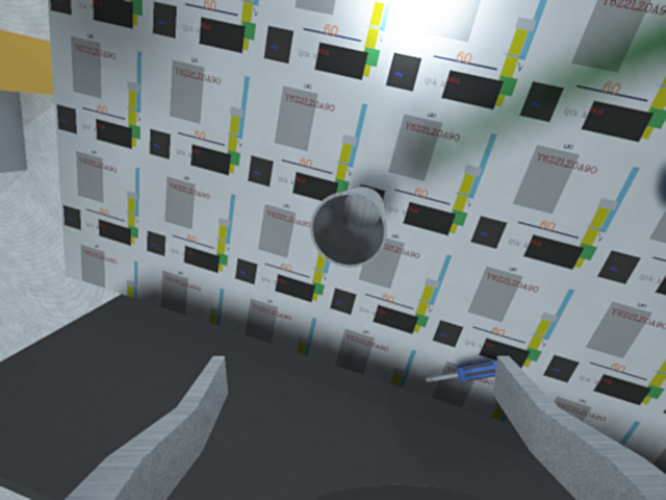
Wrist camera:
(1) the depth at the spot at pixel (133, 364)?
Solution: 63.2 cm from the camera.
(2) What is the distance between the camera and the screwdriver at (470, 372)?
Solution: It's roughly 50.4 cm from the lens.
(3) Tell me the distance between the camera and the cup at (350, 227).
Solution: Maybe 47.6 cm.
(4) What distance separates the spot at pixel (439, 15) from the camera?
Solution: It's 39.2 cm away.
(5) The spot at pixel (3, 123) — depth?
Solution: About 123.5 cm from the camera.
